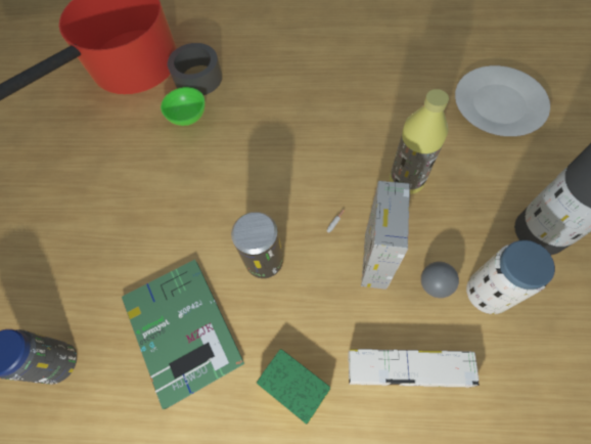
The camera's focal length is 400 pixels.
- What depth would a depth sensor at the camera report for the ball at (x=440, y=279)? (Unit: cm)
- It's 58.9cm away.
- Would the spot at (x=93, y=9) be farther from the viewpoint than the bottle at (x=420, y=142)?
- Yes.
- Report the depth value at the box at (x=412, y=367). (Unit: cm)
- It's roughly 55.3cm from the lens.
